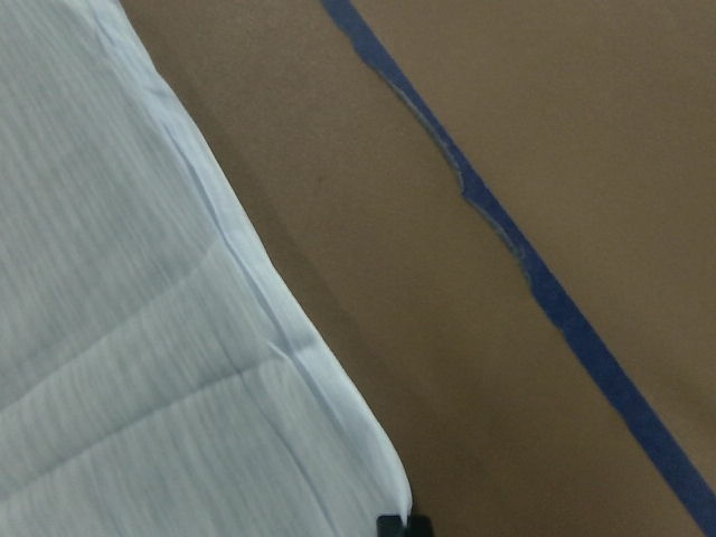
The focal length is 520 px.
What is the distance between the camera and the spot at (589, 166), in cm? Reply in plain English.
Around 18.4 centimetres.

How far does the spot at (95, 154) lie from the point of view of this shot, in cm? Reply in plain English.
Estimated at 19.5 centimetres.

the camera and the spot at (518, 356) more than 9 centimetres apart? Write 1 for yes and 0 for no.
1

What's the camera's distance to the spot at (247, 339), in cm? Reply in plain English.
Its depth is about 17.7 centimetres.

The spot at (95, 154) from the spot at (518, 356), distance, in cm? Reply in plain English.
Looks like 17.0 centimetres.

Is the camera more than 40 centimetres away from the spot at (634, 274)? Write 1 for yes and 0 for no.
0

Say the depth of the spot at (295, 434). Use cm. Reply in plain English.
16.8 centimetres, roughly.

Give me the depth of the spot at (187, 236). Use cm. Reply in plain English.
18.5 centimetres or so.

